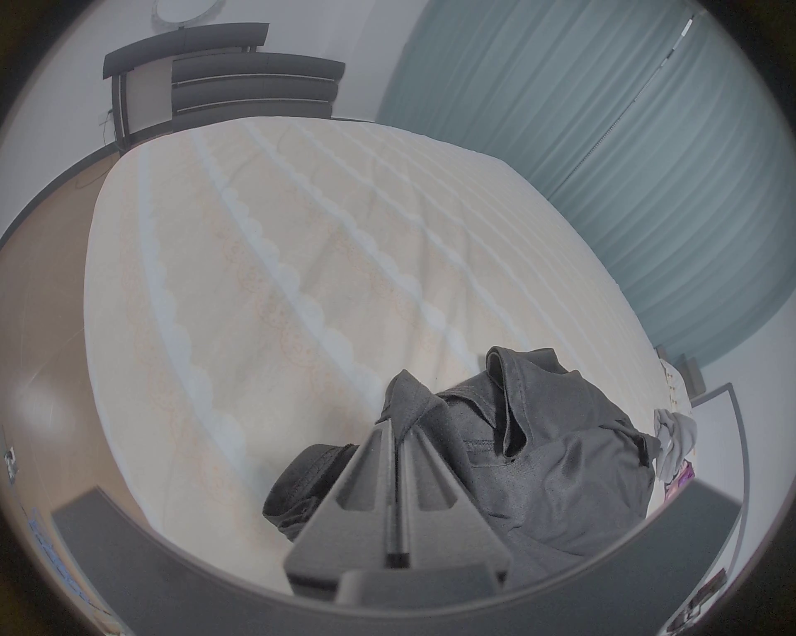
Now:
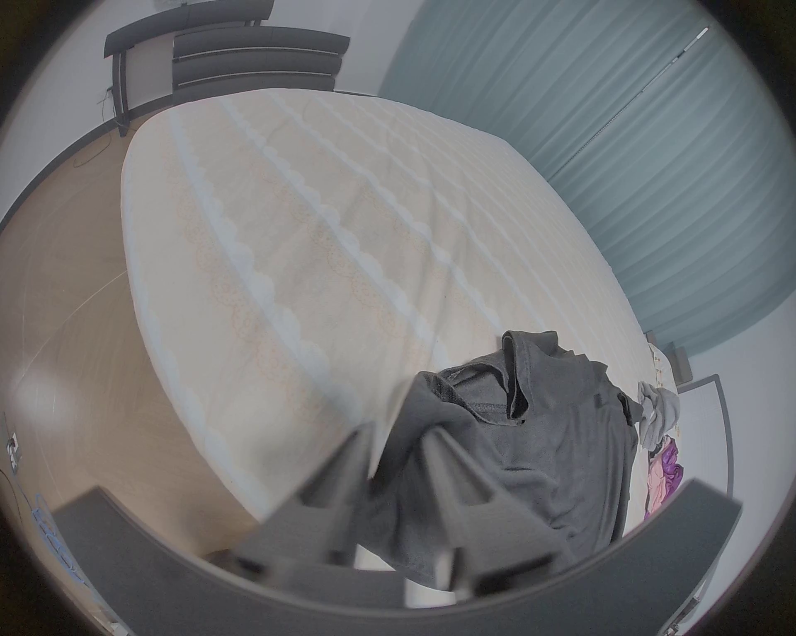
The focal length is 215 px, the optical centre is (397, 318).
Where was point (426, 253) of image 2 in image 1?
[413, 317]
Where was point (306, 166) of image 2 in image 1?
[268, 211]
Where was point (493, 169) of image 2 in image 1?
[493, 194]
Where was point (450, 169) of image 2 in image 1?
[446, 199]
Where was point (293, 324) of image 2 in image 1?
[236, 438]
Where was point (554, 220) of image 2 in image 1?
[561, 243]
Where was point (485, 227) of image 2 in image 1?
[488, 267]
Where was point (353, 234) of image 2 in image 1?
[315, 303]
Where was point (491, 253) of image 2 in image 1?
[497, 301]
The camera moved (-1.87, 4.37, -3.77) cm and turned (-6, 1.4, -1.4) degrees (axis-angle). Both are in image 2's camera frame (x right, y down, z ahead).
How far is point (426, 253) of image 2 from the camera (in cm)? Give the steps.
In image 1: (413, 317)
Lens distortion: small
Without the rotation = (413, 317) rotated by (6, -1.4, 1.4) degrees = (408, 295)
Parallax in y = 295 − 253 = 42 px
Pixels from centre = 295 − 318 = -23 px
Depth = (focal length × move down − pixels from centre × move ahead) ÷ parallax = (215 × 4.37 − (-23) × (-3.77)) ÷ 42 = (939.55 − 86.71) ÷ 42 = 852.84 ÷ 42 = 20.3 cm
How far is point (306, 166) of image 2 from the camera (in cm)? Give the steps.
In image 1: (268, 211)
Lens distortion: too large to triangulate
Estimated depth ≈ 17.7 cm
